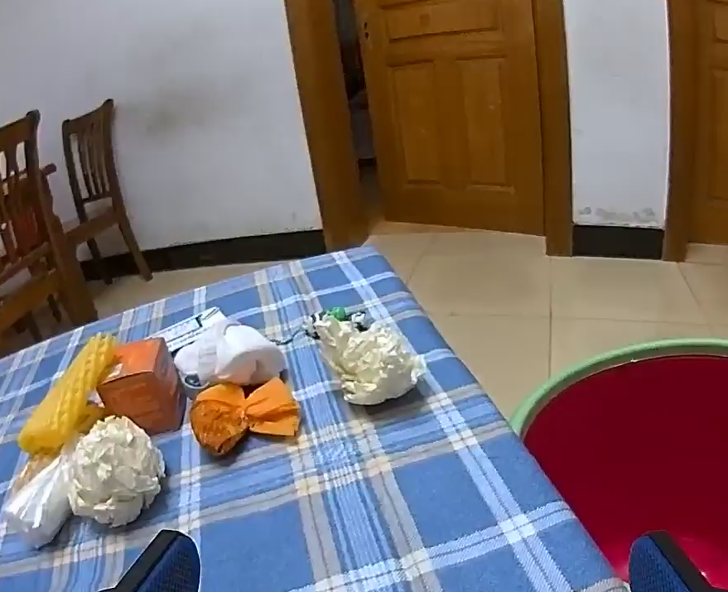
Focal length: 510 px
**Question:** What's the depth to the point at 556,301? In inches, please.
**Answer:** 60.1 inches

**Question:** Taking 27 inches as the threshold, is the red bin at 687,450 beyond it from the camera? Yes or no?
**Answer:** no

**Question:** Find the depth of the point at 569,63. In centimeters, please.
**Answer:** 152.0 centimeters

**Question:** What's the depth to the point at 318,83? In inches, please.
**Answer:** 72.8 inches

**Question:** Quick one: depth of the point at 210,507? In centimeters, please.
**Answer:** 24.7 centimeters

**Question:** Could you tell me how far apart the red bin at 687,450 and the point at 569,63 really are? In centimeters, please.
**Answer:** 154.3 centimeters

